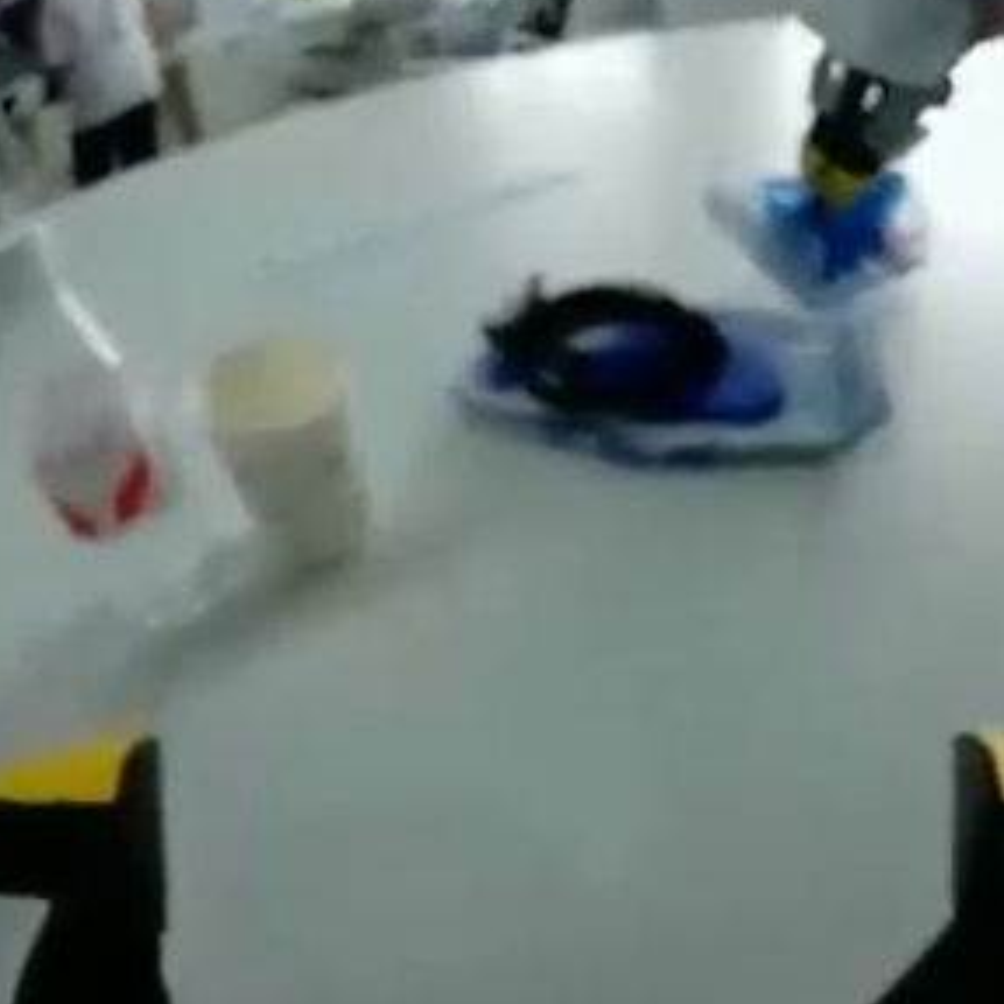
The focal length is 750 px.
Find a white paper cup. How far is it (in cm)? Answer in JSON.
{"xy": [295, 383], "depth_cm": 28.5}
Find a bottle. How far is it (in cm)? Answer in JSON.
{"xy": [78, 407], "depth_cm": 21.4}
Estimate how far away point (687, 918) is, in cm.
18.4
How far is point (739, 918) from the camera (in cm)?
18.2
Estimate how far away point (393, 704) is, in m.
0.25
